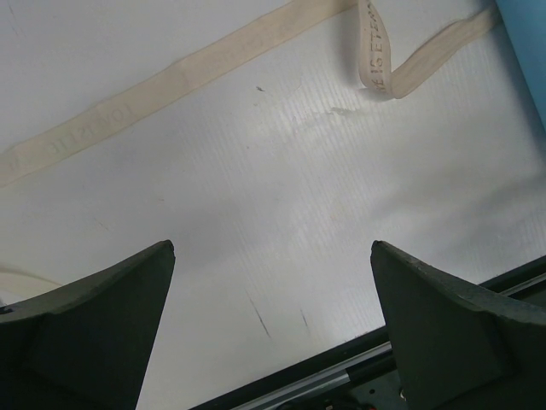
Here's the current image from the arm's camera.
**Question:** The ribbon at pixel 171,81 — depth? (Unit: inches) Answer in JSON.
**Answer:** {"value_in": 10.8}

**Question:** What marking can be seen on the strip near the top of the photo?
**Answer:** It has dark printed lettering running along it.

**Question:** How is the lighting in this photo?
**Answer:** Rather dim, with soft shadows.

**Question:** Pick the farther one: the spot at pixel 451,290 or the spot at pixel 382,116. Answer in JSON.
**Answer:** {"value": "spot at pixel 382,116"}

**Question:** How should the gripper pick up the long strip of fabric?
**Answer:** Pinch it where it folds up off the surface, then lift slowly so it doesn't snag.

